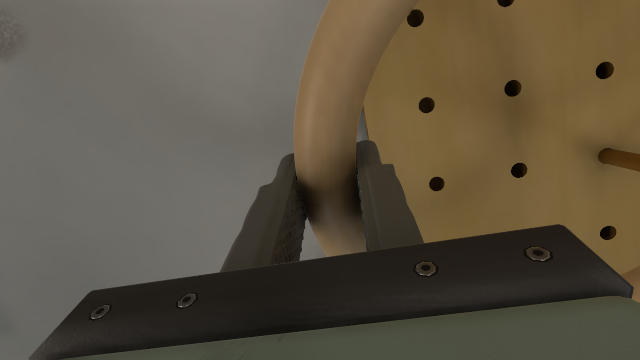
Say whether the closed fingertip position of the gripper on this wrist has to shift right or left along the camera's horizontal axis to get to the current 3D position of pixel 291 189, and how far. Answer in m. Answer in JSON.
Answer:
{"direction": "left", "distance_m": 0.018}

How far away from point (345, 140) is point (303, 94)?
0.082 feet

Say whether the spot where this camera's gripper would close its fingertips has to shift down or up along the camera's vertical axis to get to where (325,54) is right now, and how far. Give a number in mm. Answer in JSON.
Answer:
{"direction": "up", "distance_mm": 39}

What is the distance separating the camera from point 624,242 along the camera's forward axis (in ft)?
1.126

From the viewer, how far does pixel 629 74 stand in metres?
0.309

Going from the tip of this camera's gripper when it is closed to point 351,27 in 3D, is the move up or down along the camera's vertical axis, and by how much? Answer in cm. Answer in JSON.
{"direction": "up", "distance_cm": 4.7}

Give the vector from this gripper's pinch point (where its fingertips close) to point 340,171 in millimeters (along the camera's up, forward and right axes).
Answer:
(-3, -42, 2)

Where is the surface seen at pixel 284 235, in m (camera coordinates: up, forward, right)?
(-0.019, 0.117, -0.012)

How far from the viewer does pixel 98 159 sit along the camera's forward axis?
15.89 inches

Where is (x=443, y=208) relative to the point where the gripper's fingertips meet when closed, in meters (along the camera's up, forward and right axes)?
(-0.036, 0.166, 0.122)

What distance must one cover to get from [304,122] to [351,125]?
0.019m

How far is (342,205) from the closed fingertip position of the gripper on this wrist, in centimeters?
4.0

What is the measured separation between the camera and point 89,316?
0.075m

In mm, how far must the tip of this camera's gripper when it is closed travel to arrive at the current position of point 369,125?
166

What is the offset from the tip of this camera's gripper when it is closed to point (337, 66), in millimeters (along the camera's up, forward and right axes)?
(35, -61, 0)

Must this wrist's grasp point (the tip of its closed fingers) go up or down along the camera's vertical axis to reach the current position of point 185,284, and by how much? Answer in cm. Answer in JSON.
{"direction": "down", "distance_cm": 3.1}

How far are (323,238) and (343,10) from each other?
9.6 cm

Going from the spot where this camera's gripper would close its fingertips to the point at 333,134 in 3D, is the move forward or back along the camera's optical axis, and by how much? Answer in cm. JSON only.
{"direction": "back", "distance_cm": 5.0}

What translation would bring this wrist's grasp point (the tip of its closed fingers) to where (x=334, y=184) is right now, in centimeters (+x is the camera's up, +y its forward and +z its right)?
(-0.9, -4.1, 0.0)

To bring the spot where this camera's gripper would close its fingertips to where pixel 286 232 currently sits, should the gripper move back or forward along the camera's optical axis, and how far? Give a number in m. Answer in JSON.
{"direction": "back", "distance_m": 0.063}
